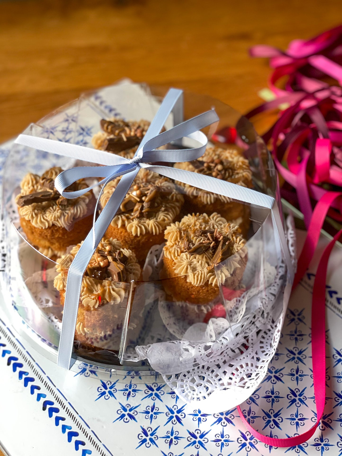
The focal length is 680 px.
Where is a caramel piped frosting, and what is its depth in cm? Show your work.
Position in the image: (146, 204)
Opposite edges: (102, 207), (183, 198)
Span in pixels = √((183 − 102)² + (207 − 198)²) = 81 px
Actual span ≈ 6.4 cm
Distance from the camera = focal length × actual span / span in pixels = 680 × 6.4 / 81 = 53.7 cm
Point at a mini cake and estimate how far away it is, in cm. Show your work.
Position in the image: (101, 292)
Opposite edges: (95, 347), (105, 238)
Span in pixels = √((105 − 95)² + (347 − 238)²) = 109 px
Actual span ≈ 8.0 cm
Distance from the camera = focal length × actual span / span in pixels = 680 × 8.0 / 109 = 49.9 cm
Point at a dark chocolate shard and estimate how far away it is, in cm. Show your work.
Position in the image: (37, 198)
Opposite edges: (17, 201), (59, 194)
Span in pixels = √((59 − 17)² + (201 − 194)²) = 43 px
Actual span ≈ 3.4 cm
Distance from the camera = focal length × actual span / span in pixels = 680 × 3.4 / 43 = 53.8 cm
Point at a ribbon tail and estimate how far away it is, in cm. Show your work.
Position in the image: (81, 267)
Opposite edges: (57, 362), (137, 168)
Span in pixels = √((137 − 57)² + (362 − 168)²) = 210 px
Actual span ≈ 15.4 cm
Distance from the camera = focal length × actual span / span in pixels = 680 × 15.4 / 210 = 49.9 cm
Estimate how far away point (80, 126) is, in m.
0.611
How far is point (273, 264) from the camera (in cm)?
57.0
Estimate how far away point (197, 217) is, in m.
0.530
